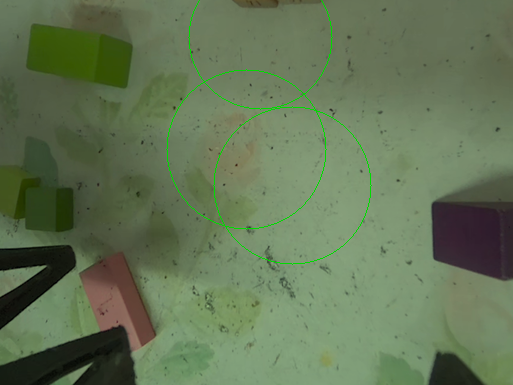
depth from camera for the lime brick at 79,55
254 mm
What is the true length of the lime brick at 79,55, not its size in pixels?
67 mm
